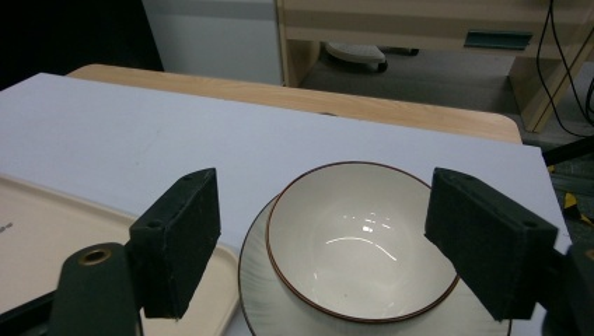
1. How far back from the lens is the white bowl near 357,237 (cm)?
24.7 centimeters
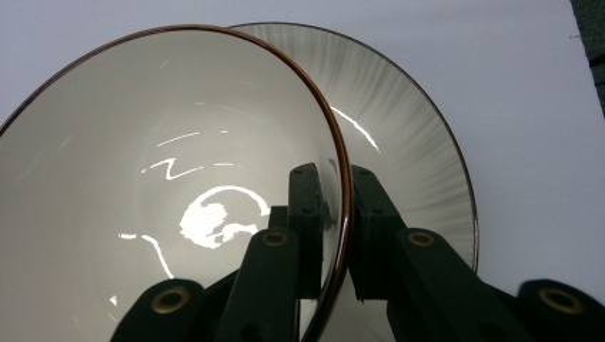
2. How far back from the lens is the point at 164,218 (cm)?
12.2 centimeters
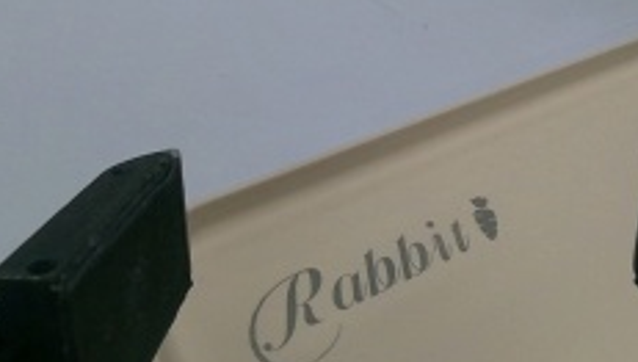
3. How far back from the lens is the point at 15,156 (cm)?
25.5 centimeters
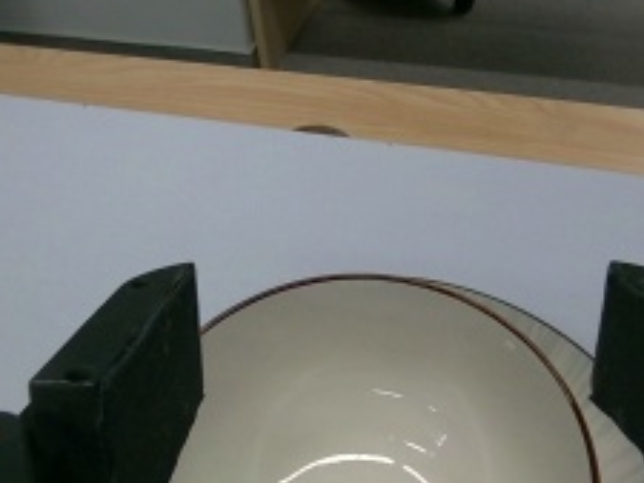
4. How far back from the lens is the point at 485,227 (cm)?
30.0 centimeters
